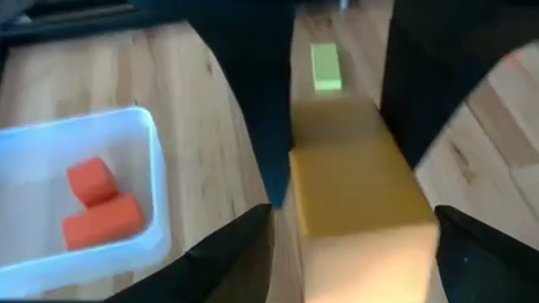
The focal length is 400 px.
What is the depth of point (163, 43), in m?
0.493
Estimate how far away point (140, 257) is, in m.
0.318
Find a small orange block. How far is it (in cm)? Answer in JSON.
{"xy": [92, 182], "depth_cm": 34.3}
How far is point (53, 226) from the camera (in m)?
0.347
